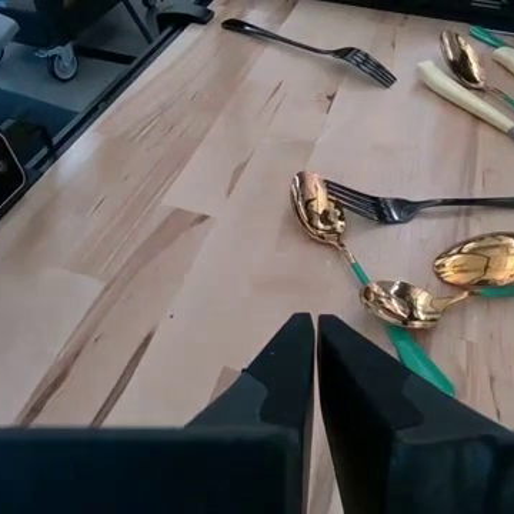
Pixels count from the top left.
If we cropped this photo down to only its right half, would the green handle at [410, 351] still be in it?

Yes.

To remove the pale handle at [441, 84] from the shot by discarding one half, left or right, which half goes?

Right.

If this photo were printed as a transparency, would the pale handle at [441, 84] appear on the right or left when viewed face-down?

Left.

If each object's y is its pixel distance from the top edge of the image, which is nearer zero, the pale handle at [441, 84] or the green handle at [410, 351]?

The pale handle.

